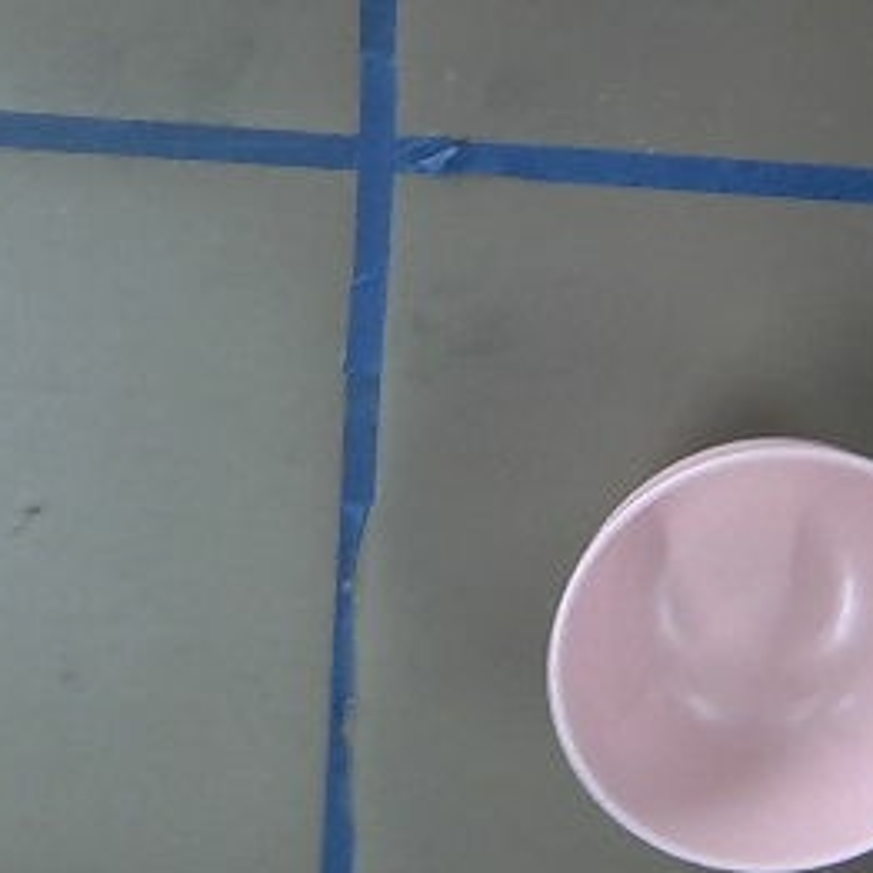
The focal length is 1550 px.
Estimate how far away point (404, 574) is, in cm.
44.9
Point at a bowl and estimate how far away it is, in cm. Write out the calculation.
Position in the image: (781, 628)
Edges: (709, 863), (845, 456)
Size in the image = √((845 − 709)² + (863 − 456)²) = 429 px
Real size ≈ 11.5 cm
Distance = focal length × real size / size in the image = 1550 × 11.5 / 429 = 41.6 cm
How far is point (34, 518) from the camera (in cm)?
44.1
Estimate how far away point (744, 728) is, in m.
0.46
